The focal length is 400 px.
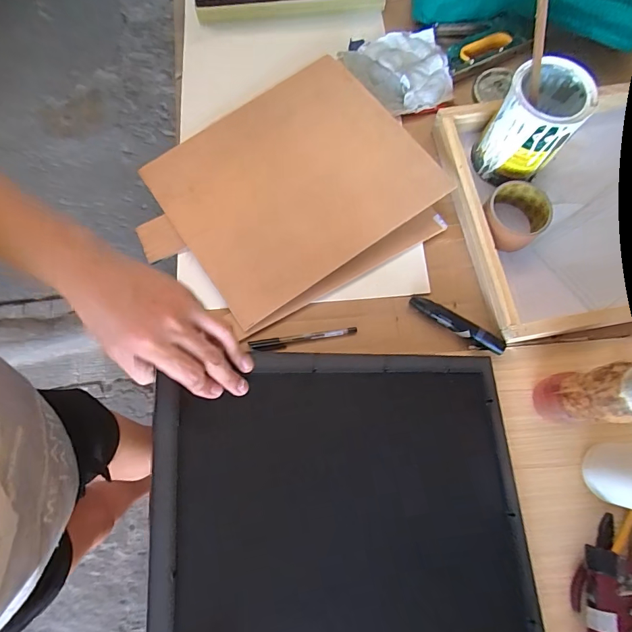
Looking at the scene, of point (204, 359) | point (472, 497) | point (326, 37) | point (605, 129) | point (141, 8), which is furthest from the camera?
point (141, 8)

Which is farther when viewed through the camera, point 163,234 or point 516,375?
point 163,234

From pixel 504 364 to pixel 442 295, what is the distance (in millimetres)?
122

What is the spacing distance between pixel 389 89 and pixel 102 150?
136.5 centimetres

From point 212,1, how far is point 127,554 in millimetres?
1349

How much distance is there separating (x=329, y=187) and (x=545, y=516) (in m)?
0.489

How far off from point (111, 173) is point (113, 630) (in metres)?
1.486

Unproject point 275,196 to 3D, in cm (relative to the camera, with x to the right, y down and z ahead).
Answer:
(-5.6, -16.5, 55.9)

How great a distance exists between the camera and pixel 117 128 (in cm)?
161.1

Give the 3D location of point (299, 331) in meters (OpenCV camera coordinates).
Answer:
(-0.022, 0.020, 0.545)

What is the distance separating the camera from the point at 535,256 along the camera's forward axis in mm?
586

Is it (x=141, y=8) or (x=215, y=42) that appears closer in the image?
(x=215, y=42)

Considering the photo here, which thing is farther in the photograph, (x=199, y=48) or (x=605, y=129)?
(x=199, y=48)

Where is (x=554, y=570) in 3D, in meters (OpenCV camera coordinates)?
(0.274, 0.293, 0.466)

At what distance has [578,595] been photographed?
17.91 inches

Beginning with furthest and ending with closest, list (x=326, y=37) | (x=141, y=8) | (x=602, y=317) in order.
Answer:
1. (x=141, y=8)
2. (x=326, y=37)
3. (x=602, y=317)

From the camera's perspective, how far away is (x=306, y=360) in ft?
1.324

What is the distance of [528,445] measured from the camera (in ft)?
1.654

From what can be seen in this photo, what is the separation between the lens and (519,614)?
0.426 metres

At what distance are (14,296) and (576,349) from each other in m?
1.641

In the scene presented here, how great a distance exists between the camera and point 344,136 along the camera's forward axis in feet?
1.958

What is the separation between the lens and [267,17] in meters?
0.713

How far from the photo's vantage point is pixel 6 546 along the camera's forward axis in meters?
0.335
